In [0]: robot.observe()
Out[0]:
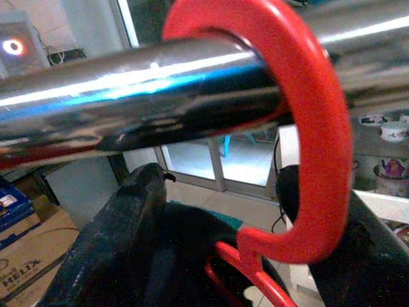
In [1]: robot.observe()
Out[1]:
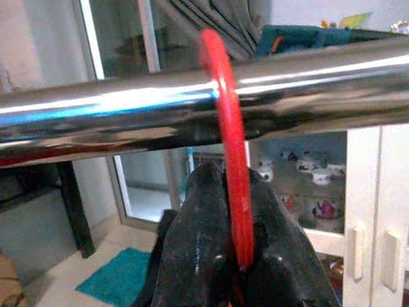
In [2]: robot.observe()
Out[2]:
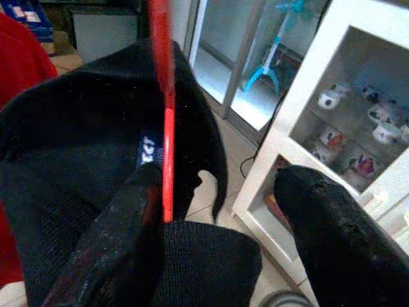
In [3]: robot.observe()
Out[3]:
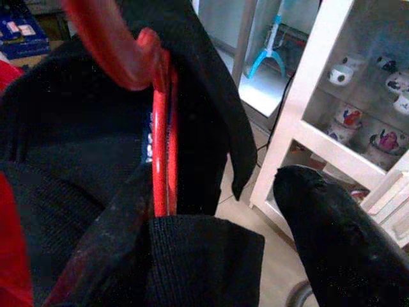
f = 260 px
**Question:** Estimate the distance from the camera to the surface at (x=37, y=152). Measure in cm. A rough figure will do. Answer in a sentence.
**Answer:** The distance between the lens and the surface at (x=37, y=152) is 11 centimetres.

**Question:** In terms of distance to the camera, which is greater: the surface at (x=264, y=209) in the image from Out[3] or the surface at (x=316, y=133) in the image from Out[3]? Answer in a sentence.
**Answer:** Comparing the surface at (x=264, y=209) in the image from Out[3] with the surface at (x=316, y=133) in the image from Out[3], the object at greater depth is the surface at (x=264, y=209) in the image from Out[3].

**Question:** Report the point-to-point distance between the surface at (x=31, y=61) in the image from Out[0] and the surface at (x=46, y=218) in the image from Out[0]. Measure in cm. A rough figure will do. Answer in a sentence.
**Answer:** The distance from the surface at (x=31, y=61) in the image from Out[0] to the surface at (x=46, y=218) in the image from Out[0] is 62 centimetres.

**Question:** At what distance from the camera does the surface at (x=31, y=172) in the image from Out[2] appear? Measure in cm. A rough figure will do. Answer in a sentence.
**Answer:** From where the picture was taken, the surface at (x=31, y=172) in the image from Out[2] is about 10 centimetres away.

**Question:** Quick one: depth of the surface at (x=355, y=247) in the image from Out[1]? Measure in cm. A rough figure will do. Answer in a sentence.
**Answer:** The surface at (x=355, y=247) in the image from Out[1] has a depth from the camera of 60 centimetres.

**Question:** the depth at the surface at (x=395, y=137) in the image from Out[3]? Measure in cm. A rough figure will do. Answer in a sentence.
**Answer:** In camera coordinates, the surface at (x=395, y=137) in the image from Out[3] has a depth of 63 centimetres.

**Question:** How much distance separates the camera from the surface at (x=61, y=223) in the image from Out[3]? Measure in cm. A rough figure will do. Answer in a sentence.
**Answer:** The surface at (x=61, y=223) in the image from Out[3] sits 9 centimetres from the camera.

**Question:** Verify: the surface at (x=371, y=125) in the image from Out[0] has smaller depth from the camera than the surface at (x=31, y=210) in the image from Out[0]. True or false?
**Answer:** True.

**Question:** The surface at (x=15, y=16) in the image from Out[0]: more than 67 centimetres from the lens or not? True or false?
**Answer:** True.

